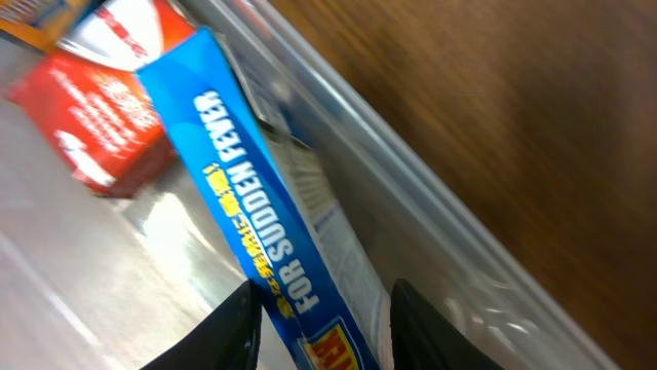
Is the red cardboard box at column 83, row 98 less than 0.29 meters from where the fingers end?
Answer: yes
